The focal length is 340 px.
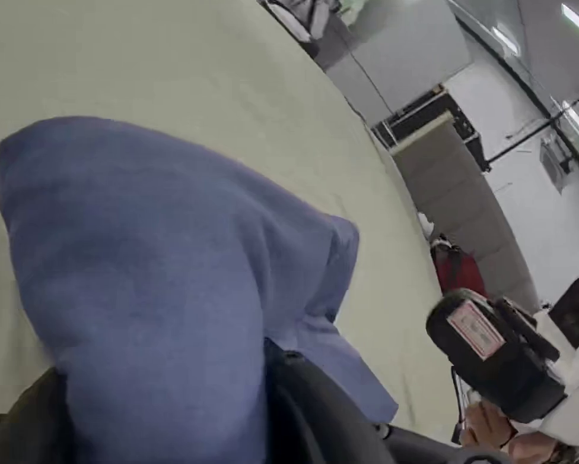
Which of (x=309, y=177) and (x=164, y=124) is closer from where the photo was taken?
(x=164, y=124)

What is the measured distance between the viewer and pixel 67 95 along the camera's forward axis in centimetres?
13.6

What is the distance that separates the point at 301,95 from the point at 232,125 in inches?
12.77

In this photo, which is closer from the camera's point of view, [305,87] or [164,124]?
[164,124]

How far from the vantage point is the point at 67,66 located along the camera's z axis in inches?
5.64

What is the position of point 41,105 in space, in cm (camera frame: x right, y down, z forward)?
(-11.4, -5.9, 12.0)

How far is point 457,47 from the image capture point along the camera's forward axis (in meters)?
3.13

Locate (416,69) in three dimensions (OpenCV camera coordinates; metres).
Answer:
(1.488, -1.682, 3.325)

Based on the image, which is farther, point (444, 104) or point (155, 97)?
point (444, 104)

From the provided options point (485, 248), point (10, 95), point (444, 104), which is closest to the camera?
point (10, 95)

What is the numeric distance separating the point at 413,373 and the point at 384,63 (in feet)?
11.47

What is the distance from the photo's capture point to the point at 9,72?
10.8 centimetres

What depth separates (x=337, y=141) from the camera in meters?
0.62

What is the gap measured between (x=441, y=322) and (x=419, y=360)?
371mm

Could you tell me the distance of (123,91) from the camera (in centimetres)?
17.7

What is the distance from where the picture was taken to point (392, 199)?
91.7 centimetres

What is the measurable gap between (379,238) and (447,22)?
138.35 inches

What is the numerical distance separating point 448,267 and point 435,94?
4.30m

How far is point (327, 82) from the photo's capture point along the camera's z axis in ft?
3.23

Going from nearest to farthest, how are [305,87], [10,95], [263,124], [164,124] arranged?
[10,95] → [164,124] → [263,124] → [305,87]

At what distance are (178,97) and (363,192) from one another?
441 millimetres

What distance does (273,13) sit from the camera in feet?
8.48

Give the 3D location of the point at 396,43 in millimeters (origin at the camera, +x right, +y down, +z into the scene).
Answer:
(1210, -1842, 3070)
